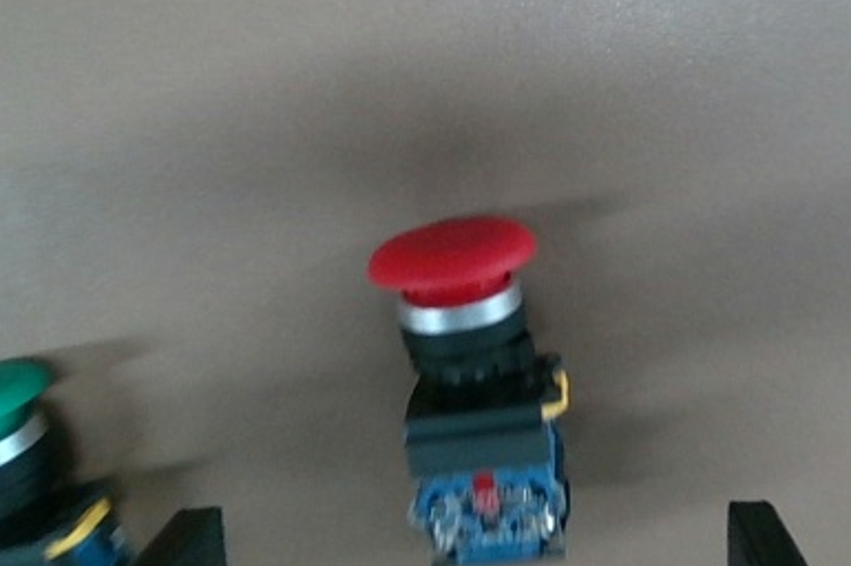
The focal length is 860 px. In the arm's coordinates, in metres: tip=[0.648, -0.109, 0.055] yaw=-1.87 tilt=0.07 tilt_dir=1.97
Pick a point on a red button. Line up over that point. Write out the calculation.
Red button: at (467, 405)
Spot straight below the gripper: (490, 458)
Gap right in the image ~ -0.005 m
Gap up in the image ~ 0.011 m
Image right, in the arm's axes = (cos(yaw), sin(yaw)) = (cos(-1.87), sin(-1.87)) = (-0.295, -0.956)
Image up, in the arm's axes = (-sin(yaw), cos(yaw)) = (0.956, -0.295)
Move = gap right * image right + gap up * image up = -0.005 * (-0.295, -0.956) + 0.011 * (0.956, -0.295) = (0.012, 0.002) m
Target = tip + move = (0.648, -0.109) + (0.012, 0.002) = (0.660, -0.107) m
Distance to move = sqrt(0.012**2 + 0.002**2) = 0.012 m
Already lined up (within 0.02 m)? 0.012 < 0.02, so yes
